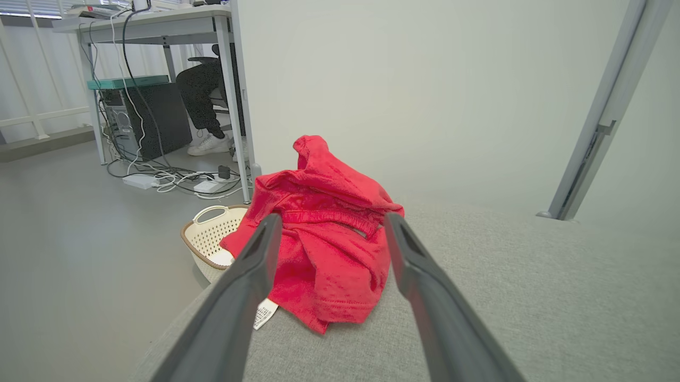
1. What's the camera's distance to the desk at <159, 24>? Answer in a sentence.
In camera coordinates, the desk at <159, 24> has a depth of 99.0 cm.
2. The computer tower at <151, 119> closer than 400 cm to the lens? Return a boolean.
true
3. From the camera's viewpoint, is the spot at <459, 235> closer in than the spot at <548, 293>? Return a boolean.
false
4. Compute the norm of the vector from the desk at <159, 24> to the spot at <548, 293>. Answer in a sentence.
Measured in 3D, the distance from the desk at <159, 24> to the spot at <548, 293> is 142.3 cm.
